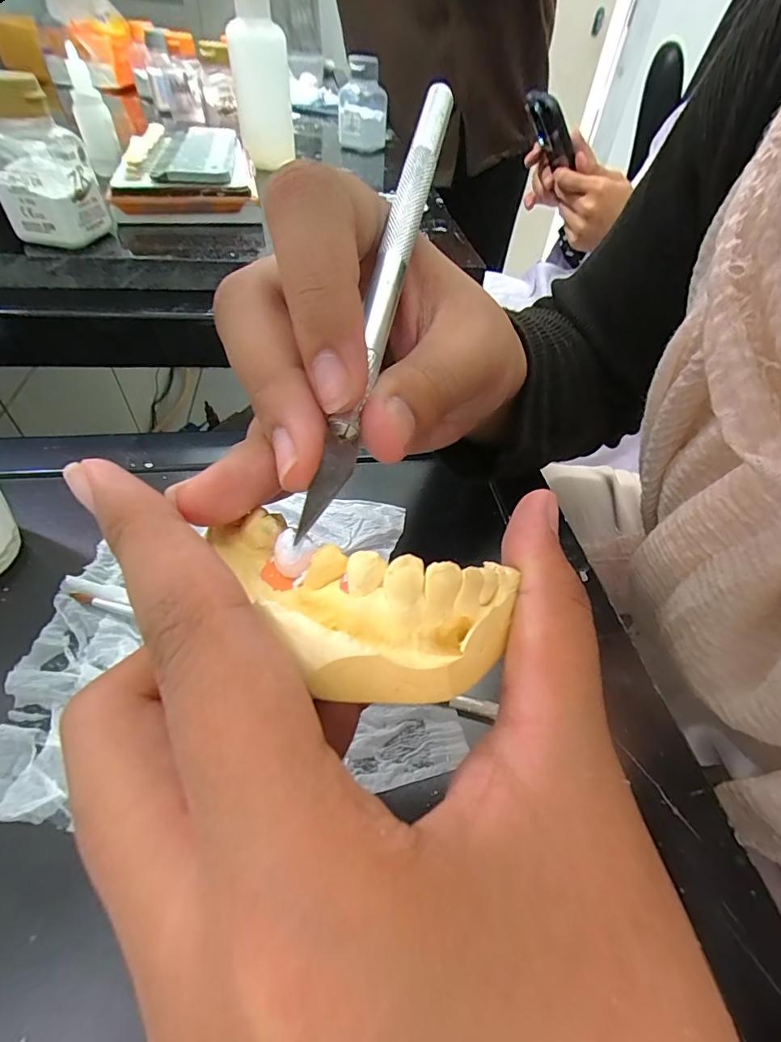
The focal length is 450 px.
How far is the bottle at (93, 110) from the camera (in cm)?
33.8
